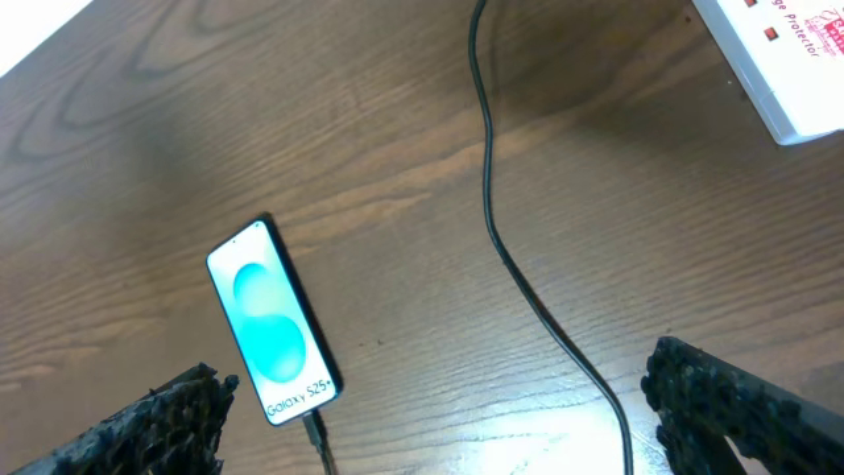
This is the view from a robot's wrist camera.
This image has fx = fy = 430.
> Should the jaws be shifted right to match up with the phone near 288,360?
No
> How far should the hand move laterally to line up with the white adaptor near 778,34?
7.5 in right
> Tell me how much farther the gripper must advance to line up with the phone near 288,360.
7.7 in
> how much further forward from the fingertips to the white adaptor near 778,34
7.0 in
> Wrist camera view: which way, up or down, to aim the gripper at the white adaptor near 778,34?
Up
